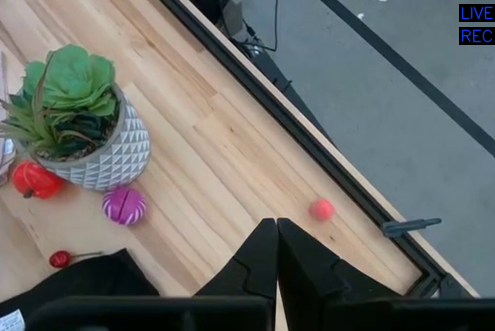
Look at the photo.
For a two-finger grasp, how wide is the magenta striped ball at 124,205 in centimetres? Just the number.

5

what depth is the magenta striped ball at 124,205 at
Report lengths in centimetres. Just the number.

41

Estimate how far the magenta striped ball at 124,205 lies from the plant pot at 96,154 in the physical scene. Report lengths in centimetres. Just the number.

9

